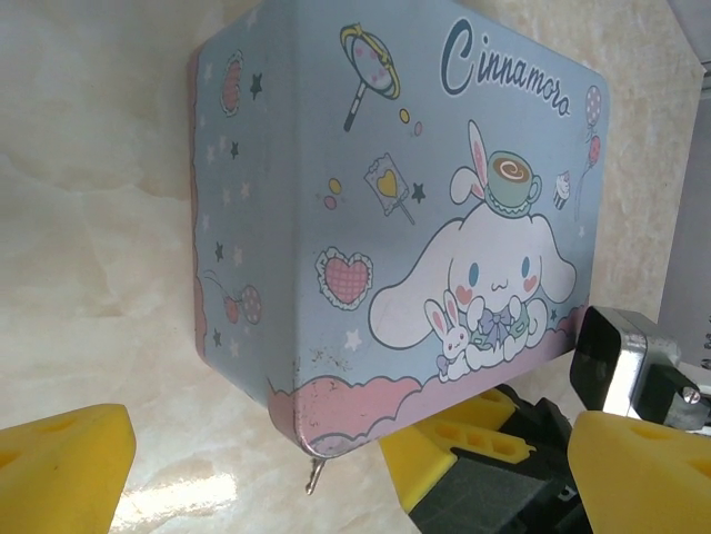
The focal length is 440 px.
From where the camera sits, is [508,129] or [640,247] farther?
[640,247]

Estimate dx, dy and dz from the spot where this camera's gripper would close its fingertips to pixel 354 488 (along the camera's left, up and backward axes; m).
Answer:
(-0.003, -0.083, -0.140)

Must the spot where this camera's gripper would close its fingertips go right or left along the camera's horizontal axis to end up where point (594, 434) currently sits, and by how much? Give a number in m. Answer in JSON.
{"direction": "right", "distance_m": 0.048}

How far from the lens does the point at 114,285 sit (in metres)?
0.148

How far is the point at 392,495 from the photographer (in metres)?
0.255

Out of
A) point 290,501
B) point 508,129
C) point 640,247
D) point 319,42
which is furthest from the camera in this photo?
point 640,247

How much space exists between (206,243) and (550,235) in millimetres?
137

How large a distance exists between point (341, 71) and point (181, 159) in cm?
7.8

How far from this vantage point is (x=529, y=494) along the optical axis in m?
0.165

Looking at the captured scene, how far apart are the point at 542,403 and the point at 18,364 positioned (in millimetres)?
227

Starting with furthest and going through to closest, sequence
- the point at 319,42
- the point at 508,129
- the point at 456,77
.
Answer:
the point at 508,129 > the point at 456,77 > the point at 319,42

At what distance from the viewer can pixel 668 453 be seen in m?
0.072

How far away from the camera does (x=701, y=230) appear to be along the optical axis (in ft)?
1.926

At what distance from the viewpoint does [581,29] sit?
33.2cm

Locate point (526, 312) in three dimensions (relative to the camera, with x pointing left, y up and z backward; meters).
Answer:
(-0.072, -0.017, -0.177)

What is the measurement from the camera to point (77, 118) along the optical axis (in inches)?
5.34

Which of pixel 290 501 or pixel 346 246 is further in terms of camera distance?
pixel 290 501

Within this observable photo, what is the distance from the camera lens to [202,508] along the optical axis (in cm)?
17.8

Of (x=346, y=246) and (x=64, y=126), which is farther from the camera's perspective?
(x=64, y=126)

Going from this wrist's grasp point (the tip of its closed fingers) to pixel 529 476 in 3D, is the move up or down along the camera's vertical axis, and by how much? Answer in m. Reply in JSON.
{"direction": "down", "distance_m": 0.043}

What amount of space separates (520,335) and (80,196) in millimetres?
167

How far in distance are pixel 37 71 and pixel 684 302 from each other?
0.725m

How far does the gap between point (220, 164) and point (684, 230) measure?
688 mm

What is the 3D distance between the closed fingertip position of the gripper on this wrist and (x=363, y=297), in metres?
0.037

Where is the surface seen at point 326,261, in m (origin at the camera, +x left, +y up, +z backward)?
(0.005, 0.002, -0.110)

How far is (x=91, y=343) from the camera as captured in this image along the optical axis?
5.74 inches

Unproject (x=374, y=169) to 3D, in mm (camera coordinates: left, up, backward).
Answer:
(-7, 27, -116)
